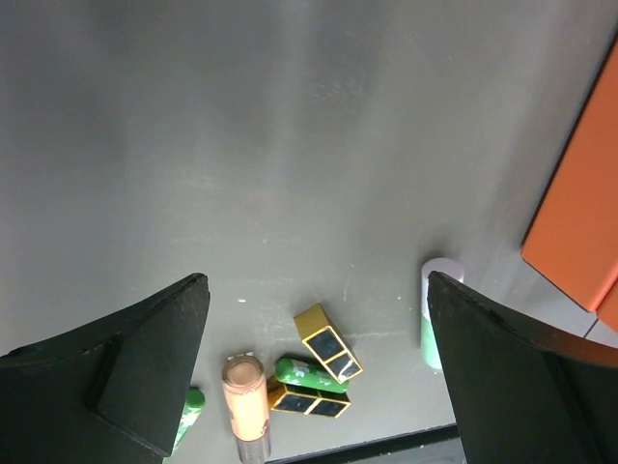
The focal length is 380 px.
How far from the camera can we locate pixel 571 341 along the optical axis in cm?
7.8

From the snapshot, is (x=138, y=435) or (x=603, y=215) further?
(x=603, y=215)

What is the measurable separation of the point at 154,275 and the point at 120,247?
2.7cm

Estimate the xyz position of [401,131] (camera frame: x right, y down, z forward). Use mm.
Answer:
(52, -60, 223)

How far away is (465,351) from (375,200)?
0.147 meters

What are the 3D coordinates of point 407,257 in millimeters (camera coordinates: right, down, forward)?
(71, 19, 285)

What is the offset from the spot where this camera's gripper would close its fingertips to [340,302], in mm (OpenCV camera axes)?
(19, 34, 139)

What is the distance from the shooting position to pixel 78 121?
0.166 metres

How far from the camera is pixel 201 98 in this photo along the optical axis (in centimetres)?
17.7

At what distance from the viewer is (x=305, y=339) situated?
265 millimetres

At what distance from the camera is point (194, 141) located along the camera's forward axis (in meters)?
0.187

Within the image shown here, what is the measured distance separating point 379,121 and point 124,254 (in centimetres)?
16.1

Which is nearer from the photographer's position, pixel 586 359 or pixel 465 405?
pixel 586 359

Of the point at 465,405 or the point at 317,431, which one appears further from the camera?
the point at 317,431

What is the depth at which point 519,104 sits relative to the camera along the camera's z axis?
239 millimetres

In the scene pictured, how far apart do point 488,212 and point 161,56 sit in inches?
9.52

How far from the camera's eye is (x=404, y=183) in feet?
0.802

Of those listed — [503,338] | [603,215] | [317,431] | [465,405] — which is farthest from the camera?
[317,431]

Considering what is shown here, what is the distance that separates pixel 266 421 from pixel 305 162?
0.211 meters

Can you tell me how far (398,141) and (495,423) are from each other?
0.169 metres

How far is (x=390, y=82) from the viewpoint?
0.203 meters

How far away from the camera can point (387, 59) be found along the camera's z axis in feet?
0.642

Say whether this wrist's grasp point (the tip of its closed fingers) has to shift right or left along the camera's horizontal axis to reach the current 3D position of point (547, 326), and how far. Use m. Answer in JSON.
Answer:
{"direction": "right", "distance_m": 0.054}

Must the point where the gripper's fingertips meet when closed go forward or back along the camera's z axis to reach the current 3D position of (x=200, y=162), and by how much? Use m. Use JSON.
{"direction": "forward", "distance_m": 0.045}

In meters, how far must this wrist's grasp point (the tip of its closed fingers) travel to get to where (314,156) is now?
0.089

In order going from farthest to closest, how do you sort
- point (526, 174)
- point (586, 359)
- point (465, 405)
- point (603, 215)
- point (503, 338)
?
point (526, 174) > point (603, 215) > point (465, 405) > point (503, 338) > point (586, 359)

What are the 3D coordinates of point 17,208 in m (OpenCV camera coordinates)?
(-0.141, -0.012, 0.177)
